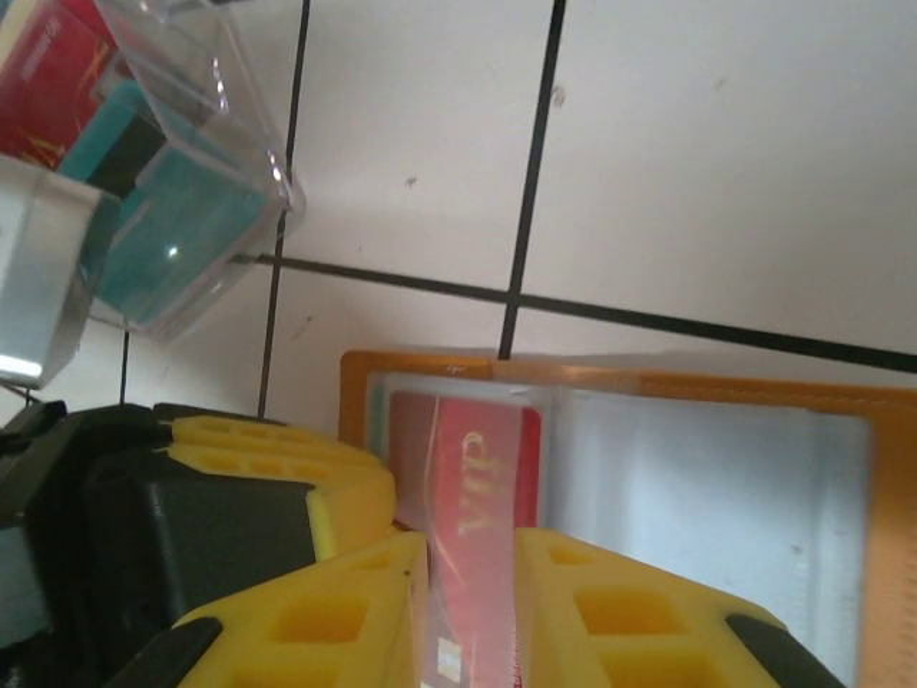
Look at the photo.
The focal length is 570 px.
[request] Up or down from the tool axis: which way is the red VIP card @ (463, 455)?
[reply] down
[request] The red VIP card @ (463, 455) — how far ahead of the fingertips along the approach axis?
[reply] 6.1 centimetres
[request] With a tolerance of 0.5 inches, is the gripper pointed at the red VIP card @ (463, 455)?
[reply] no
